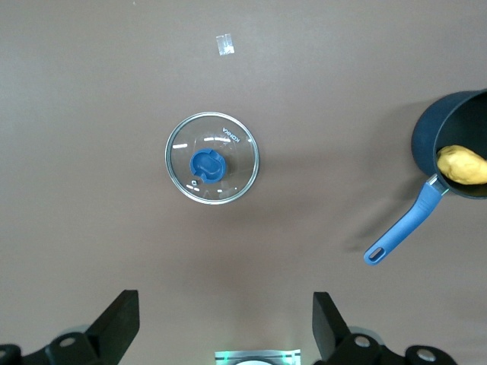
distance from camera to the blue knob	19.8 in
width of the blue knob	2.4 in
